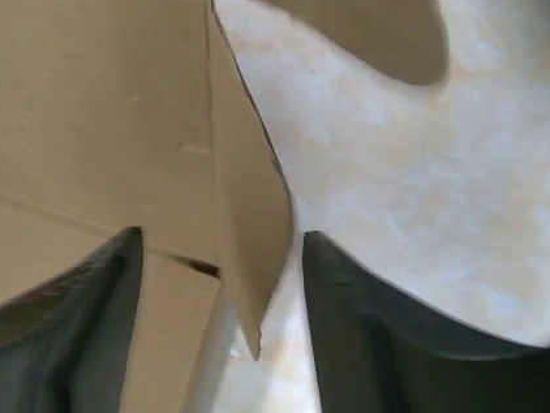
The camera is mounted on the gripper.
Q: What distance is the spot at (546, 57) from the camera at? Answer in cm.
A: 35 cm
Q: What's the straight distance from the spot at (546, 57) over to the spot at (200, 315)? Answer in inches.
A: 11 in
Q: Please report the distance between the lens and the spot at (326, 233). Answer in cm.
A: 34 cm
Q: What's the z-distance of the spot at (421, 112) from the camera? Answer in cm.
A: 34 cm
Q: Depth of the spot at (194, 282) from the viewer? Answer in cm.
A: 32 cm
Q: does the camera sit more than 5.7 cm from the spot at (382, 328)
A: Yep
